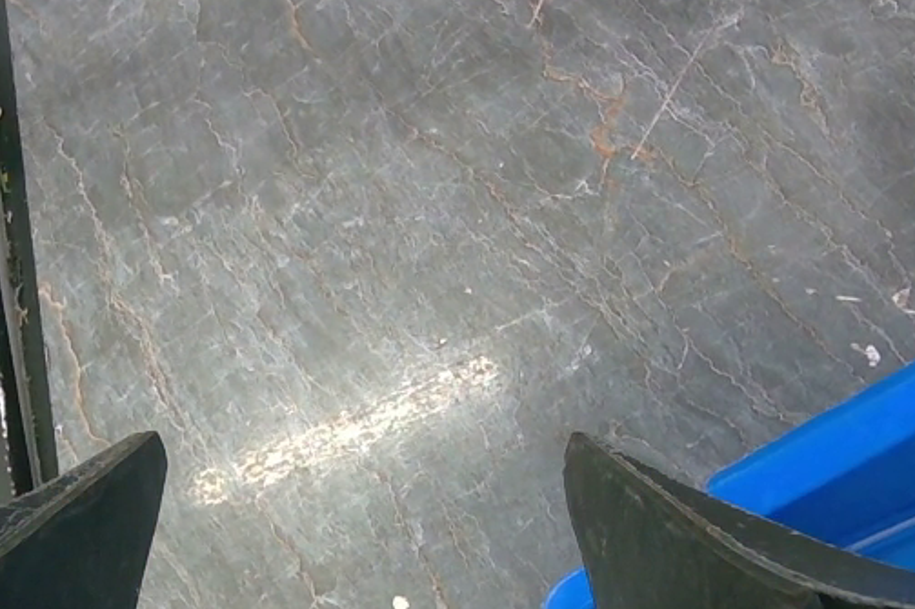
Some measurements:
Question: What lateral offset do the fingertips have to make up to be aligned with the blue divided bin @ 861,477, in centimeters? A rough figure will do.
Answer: Right: 13 centimeters.

